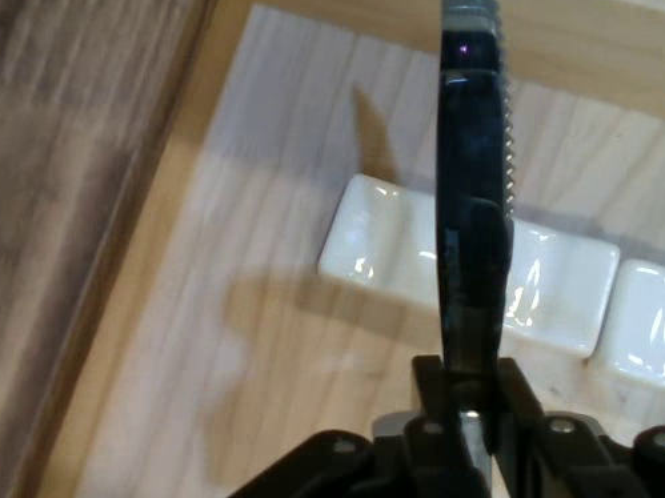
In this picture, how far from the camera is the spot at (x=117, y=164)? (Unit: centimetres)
22.8 cm
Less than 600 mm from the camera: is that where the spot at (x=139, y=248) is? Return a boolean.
True
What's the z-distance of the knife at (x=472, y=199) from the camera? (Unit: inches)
6.4 in
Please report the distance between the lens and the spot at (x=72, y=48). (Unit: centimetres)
23.5 cm
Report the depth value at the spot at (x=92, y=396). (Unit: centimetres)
33.4 cm
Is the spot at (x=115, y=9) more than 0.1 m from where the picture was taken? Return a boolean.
True
